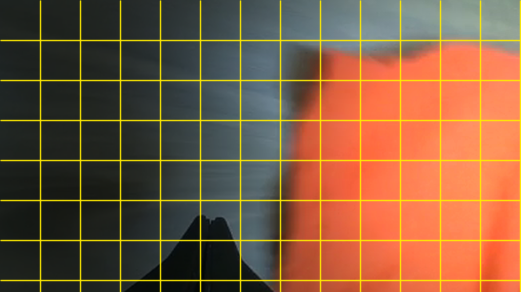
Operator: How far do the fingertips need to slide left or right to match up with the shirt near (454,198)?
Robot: right 96 millimeters
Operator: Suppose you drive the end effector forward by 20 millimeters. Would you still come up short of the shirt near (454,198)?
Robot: yep
